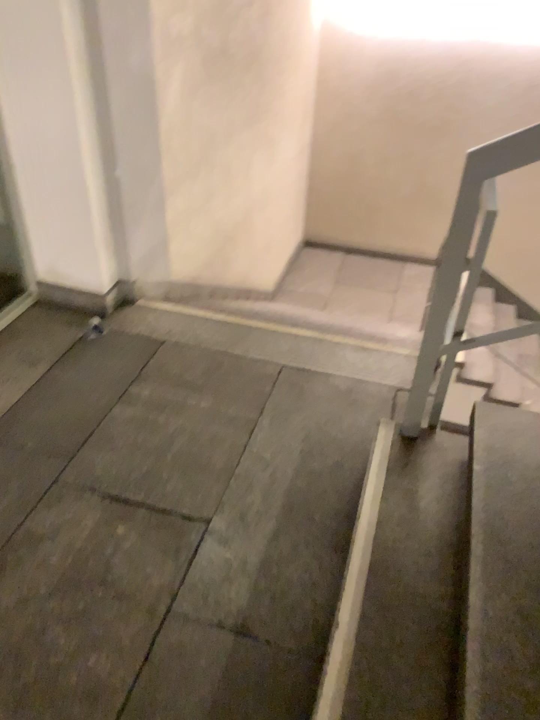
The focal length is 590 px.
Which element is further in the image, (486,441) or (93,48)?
(93,48)

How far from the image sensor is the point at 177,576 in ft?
5.65

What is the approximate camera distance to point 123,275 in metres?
2.94

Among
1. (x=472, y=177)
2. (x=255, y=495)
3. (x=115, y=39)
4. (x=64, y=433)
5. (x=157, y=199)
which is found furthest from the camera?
(x=157, y=199)

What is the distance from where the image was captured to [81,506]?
1.92 meters

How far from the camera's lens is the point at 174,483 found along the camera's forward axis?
79.0 inches

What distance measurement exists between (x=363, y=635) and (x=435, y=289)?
933mm

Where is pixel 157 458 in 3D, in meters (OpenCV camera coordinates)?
(-0.39, 0.38, 2.10)

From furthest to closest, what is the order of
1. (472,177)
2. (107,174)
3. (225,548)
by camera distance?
(107,174)
(225,548)
(472,177)

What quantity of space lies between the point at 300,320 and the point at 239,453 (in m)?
0.98

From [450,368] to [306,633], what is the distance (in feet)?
2.97

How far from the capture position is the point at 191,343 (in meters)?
2.68

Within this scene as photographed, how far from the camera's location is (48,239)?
2666mm

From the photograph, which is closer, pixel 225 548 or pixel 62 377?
pixel 225 548

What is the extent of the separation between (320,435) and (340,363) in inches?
17.4

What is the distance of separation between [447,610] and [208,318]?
5.70 feet

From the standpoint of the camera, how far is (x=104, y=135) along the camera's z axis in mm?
2533

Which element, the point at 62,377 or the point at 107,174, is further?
the point at 107,174

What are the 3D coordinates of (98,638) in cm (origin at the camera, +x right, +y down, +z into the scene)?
(-45, 76, 157)

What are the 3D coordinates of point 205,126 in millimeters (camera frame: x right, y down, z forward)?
(-393, -1395, 3664)

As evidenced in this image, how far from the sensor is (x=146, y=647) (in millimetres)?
1553

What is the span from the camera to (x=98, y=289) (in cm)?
280

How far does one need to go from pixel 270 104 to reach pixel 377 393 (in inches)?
126
